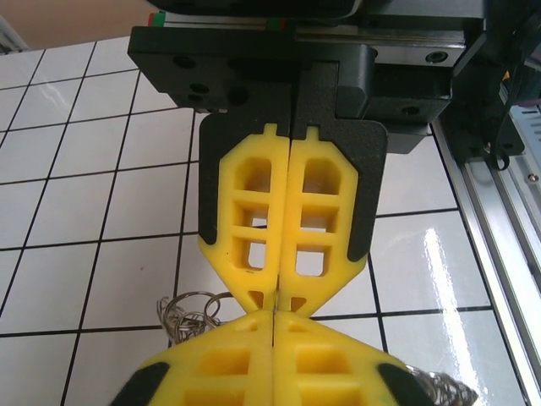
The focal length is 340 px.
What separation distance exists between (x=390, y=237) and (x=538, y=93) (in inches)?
10.16

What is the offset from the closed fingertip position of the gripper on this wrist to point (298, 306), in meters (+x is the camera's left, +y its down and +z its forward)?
(-0.008, -0.003, 0.009)

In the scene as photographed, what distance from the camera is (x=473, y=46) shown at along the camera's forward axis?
0.096m

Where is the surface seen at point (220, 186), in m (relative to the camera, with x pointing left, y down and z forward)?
(0.014, -0.005, 0.099)

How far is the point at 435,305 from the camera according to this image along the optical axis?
0.303m

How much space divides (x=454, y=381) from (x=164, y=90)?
30.7 centimetres

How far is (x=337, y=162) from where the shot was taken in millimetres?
94

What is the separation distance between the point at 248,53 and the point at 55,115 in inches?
21.08

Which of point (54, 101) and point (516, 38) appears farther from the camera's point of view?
point (54, 101)

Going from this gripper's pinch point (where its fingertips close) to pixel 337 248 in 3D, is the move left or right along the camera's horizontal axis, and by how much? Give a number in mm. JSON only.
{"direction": "right", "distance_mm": 19}

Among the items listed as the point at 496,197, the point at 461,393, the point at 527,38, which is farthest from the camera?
the point at 496,197

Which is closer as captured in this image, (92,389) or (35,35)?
(92,389)

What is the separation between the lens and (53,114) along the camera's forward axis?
0.511 metres

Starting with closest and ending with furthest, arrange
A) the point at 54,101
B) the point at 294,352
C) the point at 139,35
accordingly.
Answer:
the point at 294,352 → the point at 139,35 → the point at 54,101

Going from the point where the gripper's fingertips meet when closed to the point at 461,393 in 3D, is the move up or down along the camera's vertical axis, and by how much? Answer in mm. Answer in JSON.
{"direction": "down", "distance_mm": 118}

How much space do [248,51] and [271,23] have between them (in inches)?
0.44

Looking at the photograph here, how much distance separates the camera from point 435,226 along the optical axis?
1.110 feet

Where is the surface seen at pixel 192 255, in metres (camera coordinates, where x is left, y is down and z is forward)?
(0.083, 0.054, 0.363)

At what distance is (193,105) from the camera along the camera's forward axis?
0.420 ft

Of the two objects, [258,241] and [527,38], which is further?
[527,38]

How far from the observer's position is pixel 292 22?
0.311 ft

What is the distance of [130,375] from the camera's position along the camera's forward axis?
1.026 ft

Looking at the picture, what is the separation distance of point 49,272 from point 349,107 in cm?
40.9

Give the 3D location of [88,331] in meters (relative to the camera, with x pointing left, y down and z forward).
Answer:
(0.185, 0.130, 0.339)

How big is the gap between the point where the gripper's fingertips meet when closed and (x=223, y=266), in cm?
2.3

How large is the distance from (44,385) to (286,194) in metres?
0.361

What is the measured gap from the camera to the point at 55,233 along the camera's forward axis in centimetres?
40.4
